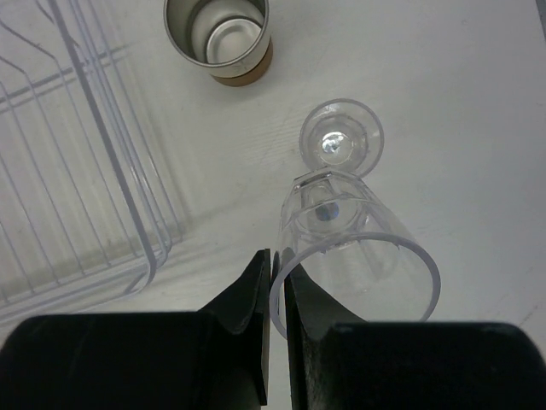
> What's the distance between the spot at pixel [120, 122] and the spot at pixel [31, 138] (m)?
roughly 0.099 m
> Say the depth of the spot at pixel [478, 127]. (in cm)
Depth: 31.1 cm.
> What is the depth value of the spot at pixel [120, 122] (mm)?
About 337 mm.
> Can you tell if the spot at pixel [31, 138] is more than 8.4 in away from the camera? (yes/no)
Yes.
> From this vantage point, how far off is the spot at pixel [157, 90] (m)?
I'd say 0.330 m.
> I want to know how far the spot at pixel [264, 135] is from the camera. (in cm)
Approximately 32.6 cm.
